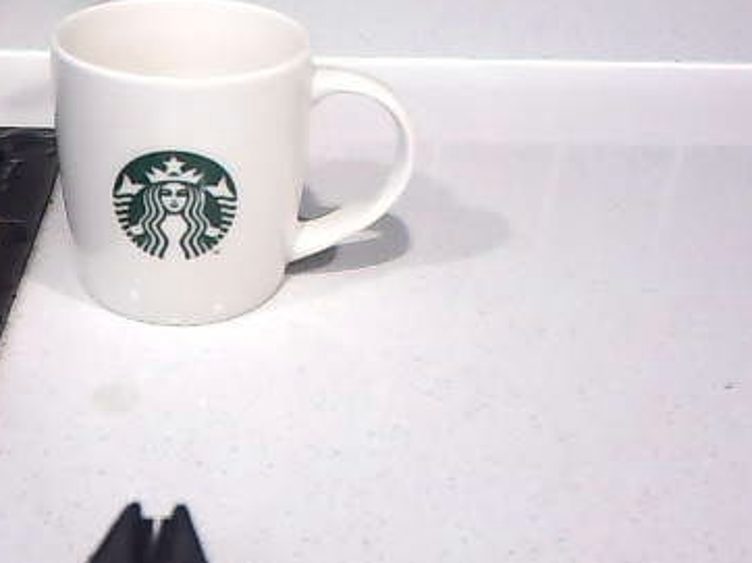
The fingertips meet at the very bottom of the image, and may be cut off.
Prompt: State the distance between the gripper fingertips and the mug at x=185, y=161. Measure in m.
Response: About 0.196 m.

